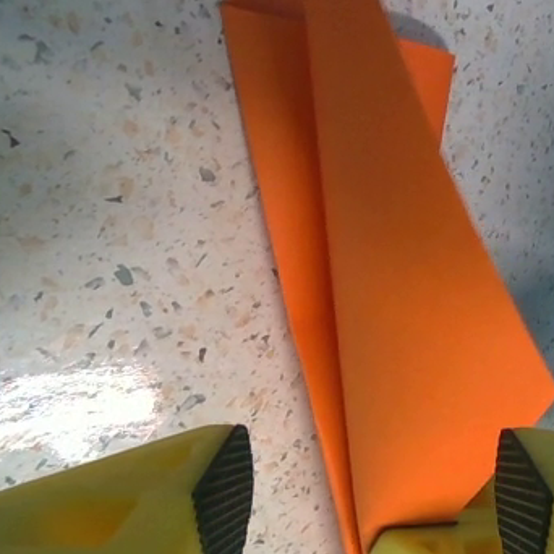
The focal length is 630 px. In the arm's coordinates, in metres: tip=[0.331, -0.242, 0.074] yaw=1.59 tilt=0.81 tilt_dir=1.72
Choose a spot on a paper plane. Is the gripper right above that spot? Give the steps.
Paper plane: at (381, 259)
Going straight down, the gripper lands at: (162, 310)
Gap right in the picture ≈ 0.038 m
Gap up in the picture ≈ 0.008 m
Picture right, in the arm's axes = (cos(yaw), sin(yaw)) = (cos(1.59), sin(1.59)) = (-0.019, 1.000)
Picture up, in the arm's axes = (-sin(yaw), cos(yaw)) = (-1.000, -0.019)
Move = gap right · picture right + gap up · picture up = 0.038 · (-0.019, 1.000) + 0.008 · (-1.000, -0.019) = (-0.009, 0.038) m
Target = tip + move = (0.331, -0.242) + (-0.009, 0.038) = (0.322, -0.204) m
Distance to move = √((-0.009)² + 0.038²) = 0.039 m
Lined up (within 0.02 m)? 0.039 ≥ 0.02, so no
